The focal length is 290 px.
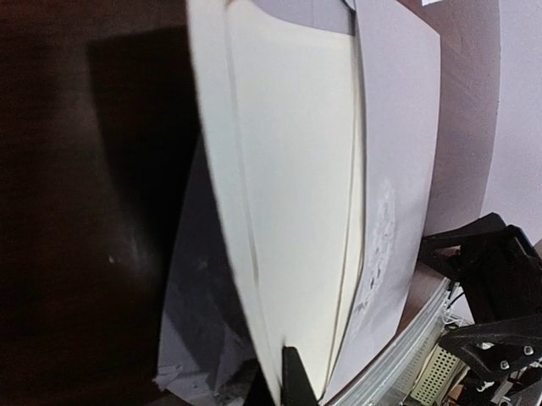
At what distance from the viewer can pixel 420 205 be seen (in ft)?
0.546

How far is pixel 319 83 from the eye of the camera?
0.076 metres

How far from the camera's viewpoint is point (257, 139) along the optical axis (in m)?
0.066

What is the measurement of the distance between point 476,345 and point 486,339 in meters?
0.021

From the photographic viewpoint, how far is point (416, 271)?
0.206 metres

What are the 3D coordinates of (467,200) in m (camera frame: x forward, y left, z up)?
(0.342, -0.267, 0.015)

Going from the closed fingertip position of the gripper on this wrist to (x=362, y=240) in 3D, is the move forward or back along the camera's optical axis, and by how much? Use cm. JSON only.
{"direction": "forward", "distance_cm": 2.4}

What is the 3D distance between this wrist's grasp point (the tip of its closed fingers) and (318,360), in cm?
3.9

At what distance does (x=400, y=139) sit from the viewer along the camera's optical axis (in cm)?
12.1

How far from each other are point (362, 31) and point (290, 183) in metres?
0.061

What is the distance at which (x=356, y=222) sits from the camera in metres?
0.109

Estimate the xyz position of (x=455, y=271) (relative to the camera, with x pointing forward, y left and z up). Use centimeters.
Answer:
(19.6, -14.2, -4.8)

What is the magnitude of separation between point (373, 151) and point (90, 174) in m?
0.096

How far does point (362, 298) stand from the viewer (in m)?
0.134

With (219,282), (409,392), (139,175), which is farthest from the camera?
(409,392)

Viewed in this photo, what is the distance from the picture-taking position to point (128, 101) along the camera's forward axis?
0.143ft

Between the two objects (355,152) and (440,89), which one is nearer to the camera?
(355,152)

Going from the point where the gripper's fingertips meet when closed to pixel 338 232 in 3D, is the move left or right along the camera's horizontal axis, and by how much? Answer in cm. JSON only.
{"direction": "right", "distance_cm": 2.0}

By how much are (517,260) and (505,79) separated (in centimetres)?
61.5

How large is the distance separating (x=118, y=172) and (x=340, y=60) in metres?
0.071

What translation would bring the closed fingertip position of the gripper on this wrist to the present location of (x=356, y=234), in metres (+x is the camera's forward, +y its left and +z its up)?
(0.018, -0.030, 0.044)

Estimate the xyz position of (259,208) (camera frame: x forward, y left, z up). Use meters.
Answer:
(0.072, 0.005, 0.001)

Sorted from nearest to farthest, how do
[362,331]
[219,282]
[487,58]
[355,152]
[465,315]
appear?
[219,282] → [355,152] → [362,331] → [487,58] → [465,315]

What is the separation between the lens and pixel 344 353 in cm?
14.2

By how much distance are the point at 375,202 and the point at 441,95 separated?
0.346 ft

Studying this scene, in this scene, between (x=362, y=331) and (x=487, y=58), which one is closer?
(x=362, y=331)
